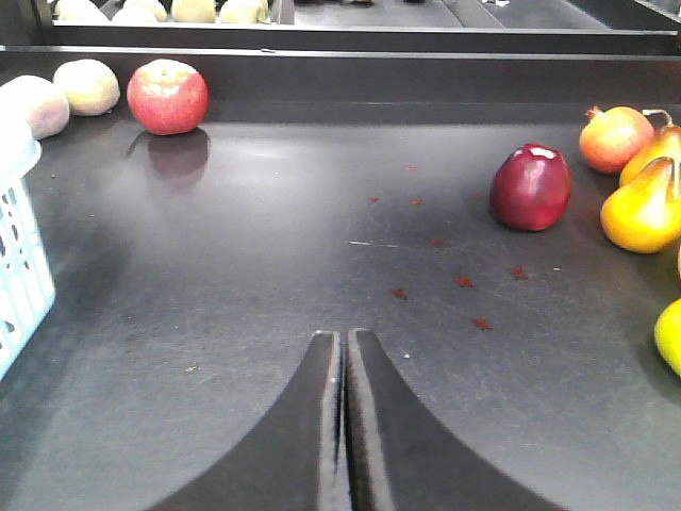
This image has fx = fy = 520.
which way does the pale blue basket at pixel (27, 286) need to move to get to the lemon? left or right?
right
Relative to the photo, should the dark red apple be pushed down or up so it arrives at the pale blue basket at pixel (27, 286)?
down
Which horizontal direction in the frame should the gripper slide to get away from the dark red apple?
left
